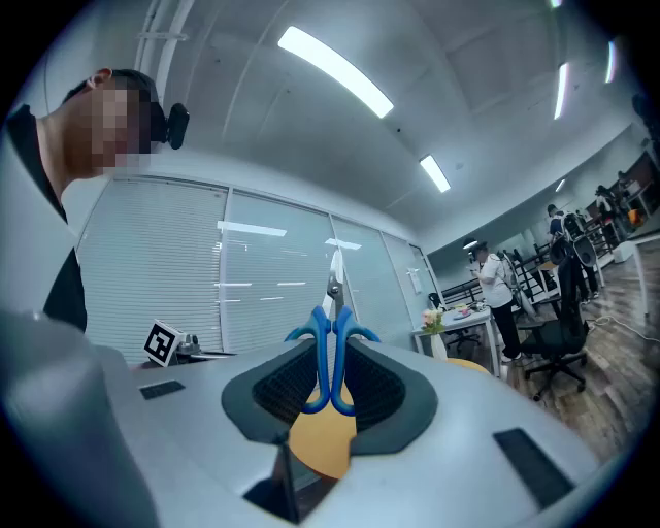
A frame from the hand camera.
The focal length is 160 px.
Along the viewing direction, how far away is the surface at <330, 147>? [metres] 2.14 m
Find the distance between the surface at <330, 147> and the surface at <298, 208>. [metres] 1.42 m
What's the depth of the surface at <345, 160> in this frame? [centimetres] 241 cm
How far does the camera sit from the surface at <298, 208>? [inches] 62 in
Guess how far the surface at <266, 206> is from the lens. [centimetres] 132 cm
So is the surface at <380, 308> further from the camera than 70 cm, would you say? Yep
